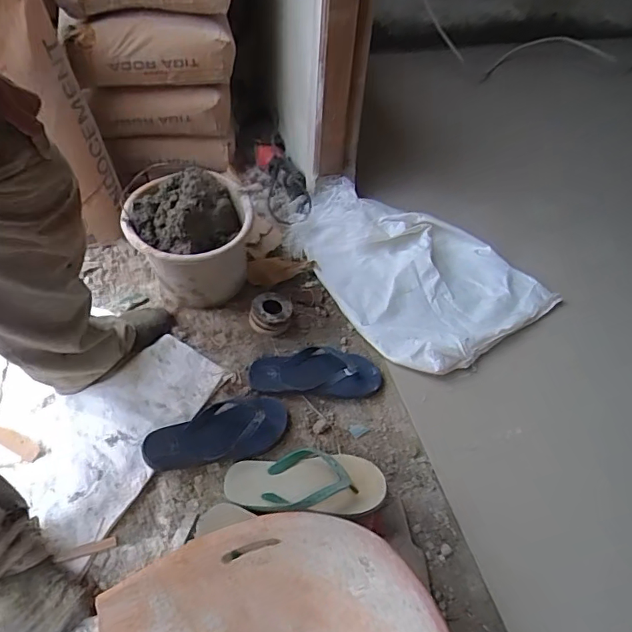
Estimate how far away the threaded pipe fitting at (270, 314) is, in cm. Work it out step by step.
Edge pixels: (248, 314), (292, 314)
True size ≈ 9.3 cm
Size in the image = 292 - 248 = 44 px
Focal length ≈ 490 px
Depth = focal length * true size / size in the image = 490 * 9.3 / 44 = 103.6 cm
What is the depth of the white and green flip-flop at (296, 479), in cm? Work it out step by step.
Edge pixels: (224, 478), (387, 486)
True size ≈ 26.9 cm
Size in the image = sqrt((387 - 224)^2 + (486 - 478)^2) = 163 px
Depth = focal length * true size / size in the image = 490 * 26.9 / 163 = 80.9 cm
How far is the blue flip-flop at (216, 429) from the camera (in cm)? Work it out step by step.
Edge pixels: (142, 450), (289, 418)
True size ≈ 26.7 cm
Size in the image = sqrt((289 - 142)^2 + (450 - 418)^2) = 150 px
Depth = focal length * true size / size in the image = 490 * 26.7 / 150 = 87.2 cm
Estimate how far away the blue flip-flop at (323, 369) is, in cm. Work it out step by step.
Edge pixels: (248, 369), (383, 378)
True size ≈ 26.7 cm
Size in the image = sqrt((383 - 248)^2 + (378 - 369)^2) = 135 px
Depth = focal length * true size / size in the image = 490 * 26.7 / 135 = 96.9 cm
